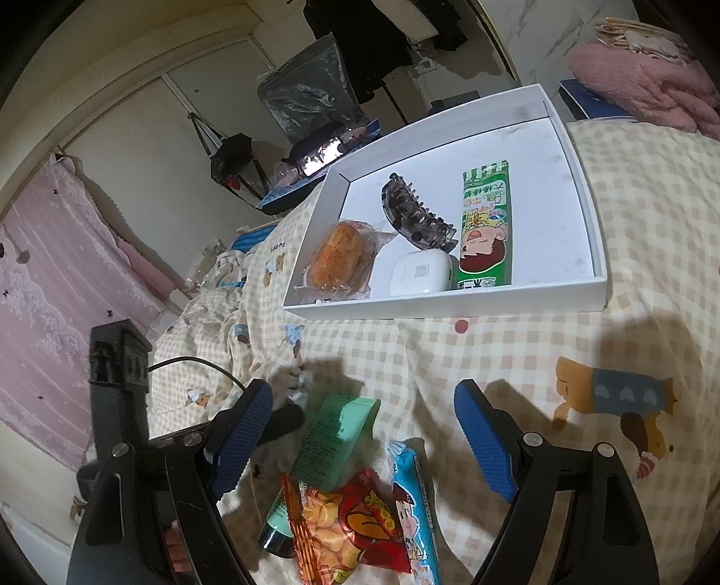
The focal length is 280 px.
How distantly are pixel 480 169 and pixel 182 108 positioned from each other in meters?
1.82

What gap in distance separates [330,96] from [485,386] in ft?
3.97

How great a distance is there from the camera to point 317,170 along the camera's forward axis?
2.678 ft

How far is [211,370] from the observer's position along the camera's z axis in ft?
1.48

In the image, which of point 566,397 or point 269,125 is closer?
point 566,397

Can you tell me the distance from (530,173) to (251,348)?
1.429ft

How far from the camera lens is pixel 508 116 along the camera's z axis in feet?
0.60

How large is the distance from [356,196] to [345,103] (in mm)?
911

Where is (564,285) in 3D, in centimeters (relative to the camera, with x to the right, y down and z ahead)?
(9.1, -1.0, 10.1)

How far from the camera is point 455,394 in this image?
4.36 inches

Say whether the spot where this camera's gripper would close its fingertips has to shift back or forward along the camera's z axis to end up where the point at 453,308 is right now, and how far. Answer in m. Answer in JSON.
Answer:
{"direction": "forward", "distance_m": 0.033}

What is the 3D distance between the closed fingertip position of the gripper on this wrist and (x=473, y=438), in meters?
0.06

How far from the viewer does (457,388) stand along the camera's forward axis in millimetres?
109

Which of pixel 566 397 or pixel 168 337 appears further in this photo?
pixel 168 337

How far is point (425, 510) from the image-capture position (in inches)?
4.64

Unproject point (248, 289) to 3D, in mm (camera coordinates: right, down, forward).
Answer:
(-201, -33, 456)

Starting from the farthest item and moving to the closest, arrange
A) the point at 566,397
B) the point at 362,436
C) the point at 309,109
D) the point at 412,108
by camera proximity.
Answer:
the point at 412,108
the point at 309,109
the point at 362,436
the point at 566,397

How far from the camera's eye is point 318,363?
249mm

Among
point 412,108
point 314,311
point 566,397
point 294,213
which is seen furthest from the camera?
point 412,108

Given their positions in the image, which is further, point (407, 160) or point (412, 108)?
point (412, 108)

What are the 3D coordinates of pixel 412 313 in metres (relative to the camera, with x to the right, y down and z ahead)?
(0.034, 0.004, 0.190)

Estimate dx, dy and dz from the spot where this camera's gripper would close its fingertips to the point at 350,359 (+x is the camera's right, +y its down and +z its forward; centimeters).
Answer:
(-1.2, 0.6, 9.8)

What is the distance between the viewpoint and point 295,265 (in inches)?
11.05

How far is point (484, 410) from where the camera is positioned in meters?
0.09

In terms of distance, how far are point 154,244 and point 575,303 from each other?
1635 millimetres

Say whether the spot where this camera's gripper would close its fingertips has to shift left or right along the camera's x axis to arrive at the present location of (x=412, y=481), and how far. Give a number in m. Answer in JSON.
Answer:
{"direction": "right", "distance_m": 0.026}

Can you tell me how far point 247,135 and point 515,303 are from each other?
74.51 inches
